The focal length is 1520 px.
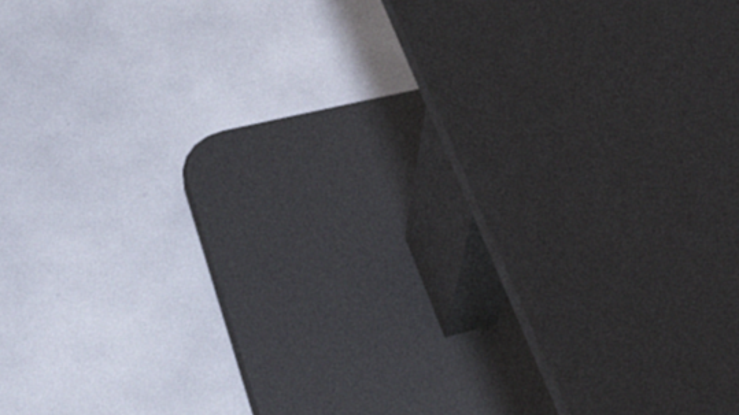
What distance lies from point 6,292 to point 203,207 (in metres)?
0.10

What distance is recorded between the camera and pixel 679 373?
41.0 centimetres

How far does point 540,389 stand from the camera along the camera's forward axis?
66.2cm

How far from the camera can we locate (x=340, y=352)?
0.67 meters

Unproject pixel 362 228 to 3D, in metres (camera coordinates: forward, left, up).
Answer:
(0.703, 0.003, -0.010)

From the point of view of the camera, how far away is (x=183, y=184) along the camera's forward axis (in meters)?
0.72

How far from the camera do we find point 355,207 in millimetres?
709

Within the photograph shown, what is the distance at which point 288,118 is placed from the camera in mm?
735

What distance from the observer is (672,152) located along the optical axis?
383mm

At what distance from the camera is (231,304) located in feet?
2.21

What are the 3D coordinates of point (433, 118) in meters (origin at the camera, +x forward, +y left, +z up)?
(0.580, -0.025, 0.034)

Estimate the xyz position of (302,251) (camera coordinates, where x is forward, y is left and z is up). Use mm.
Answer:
(693, 31, -20)

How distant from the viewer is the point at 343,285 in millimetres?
685
